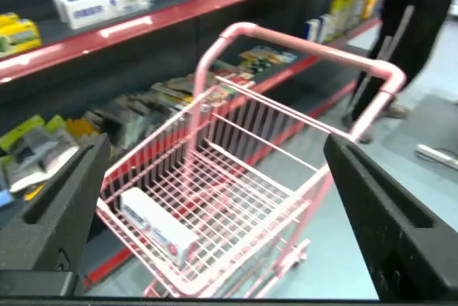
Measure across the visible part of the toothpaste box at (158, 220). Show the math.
Real size: about 7.1 cm
Edges: (146, 235), (167, 212)
Apparent size = sqrt((167 - 146)^2 + (235 - 212)^2) = 31 px
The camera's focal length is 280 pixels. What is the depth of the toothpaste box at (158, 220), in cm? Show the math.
Depth = focal length * real size / apparent size = 280 * 7.1 / 31 = 64.1 cm
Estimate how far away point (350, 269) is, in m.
1.192
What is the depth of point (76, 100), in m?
1.030
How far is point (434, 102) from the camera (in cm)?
173.7
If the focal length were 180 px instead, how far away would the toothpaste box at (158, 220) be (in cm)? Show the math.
Depth = focal length * real size / apparent size = 180 * 7.1 / 31 = 41.2 cm
